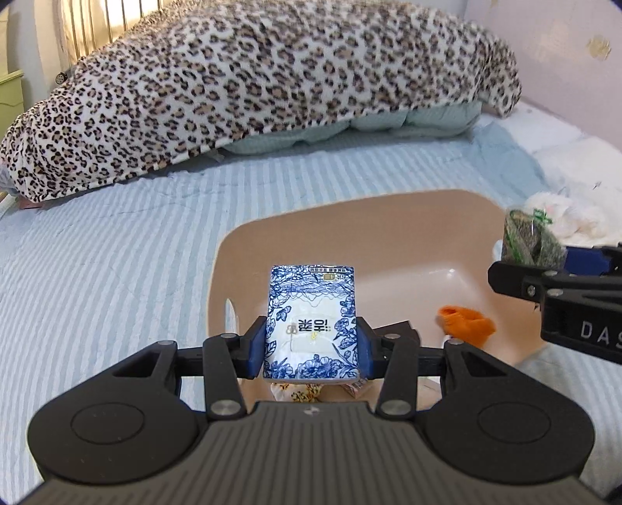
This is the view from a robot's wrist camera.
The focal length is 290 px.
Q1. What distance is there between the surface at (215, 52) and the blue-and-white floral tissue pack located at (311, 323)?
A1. approx. 21.8 in

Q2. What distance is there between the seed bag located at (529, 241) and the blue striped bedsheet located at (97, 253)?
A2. approx. 21.6 in

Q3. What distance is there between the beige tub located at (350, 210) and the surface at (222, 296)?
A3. approx. 5.8 in

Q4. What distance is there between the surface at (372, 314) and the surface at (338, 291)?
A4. approx. 7.6 in

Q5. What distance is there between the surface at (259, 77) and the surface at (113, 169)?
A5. approx. 14.9 in

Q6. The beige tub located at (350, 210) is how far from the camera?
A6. approx. 11.2 in

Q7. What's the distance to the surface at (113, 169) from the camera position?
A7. approx. 20.5 in

